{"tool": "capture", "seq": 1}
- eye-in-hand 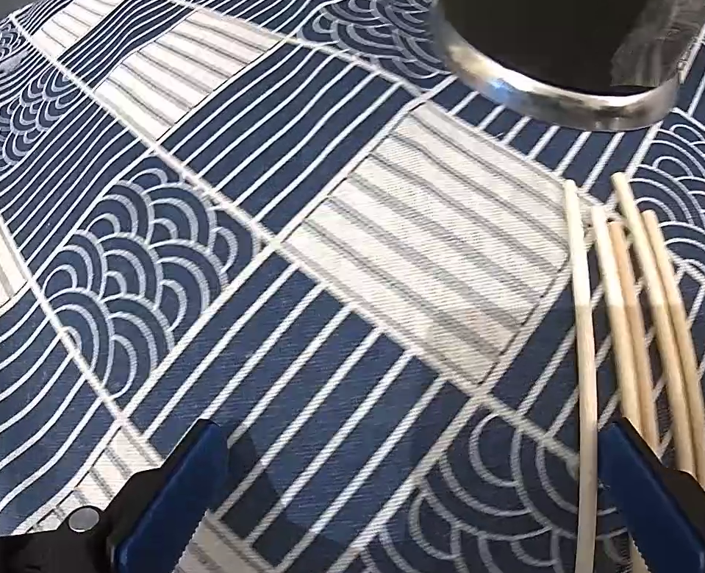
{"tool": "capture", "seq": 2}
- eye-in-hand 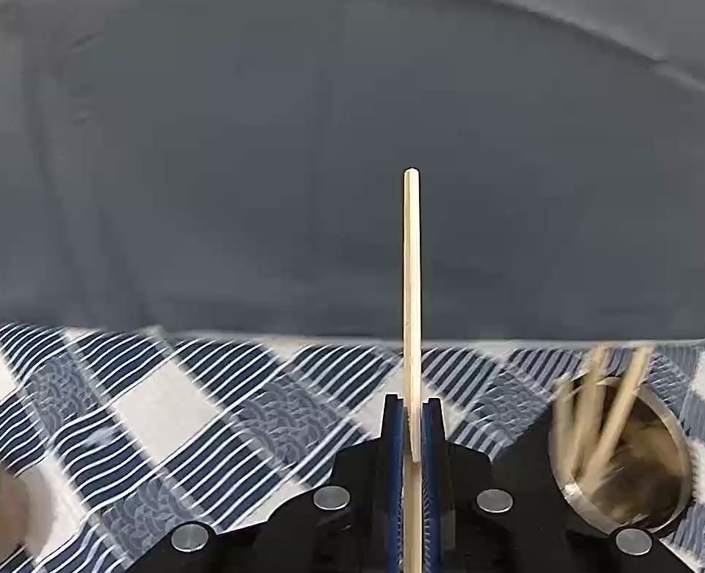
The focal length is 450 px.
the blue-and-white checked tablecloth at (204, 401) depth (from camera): 364 millimetres
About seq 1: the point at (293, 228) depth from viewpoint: 140 millimetres
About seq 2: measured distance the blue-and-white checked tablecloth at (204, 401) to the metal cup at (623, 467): 330 millimetres
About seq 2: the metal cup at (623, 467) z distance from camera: 244 millimetres
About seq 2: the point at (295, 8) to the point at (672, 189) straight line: 314 millimetres
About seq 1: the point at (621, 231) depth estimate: 125 millimetres
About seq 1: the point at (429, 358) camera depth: 120 millimetres
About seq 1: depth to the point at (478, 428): 111 millimetres
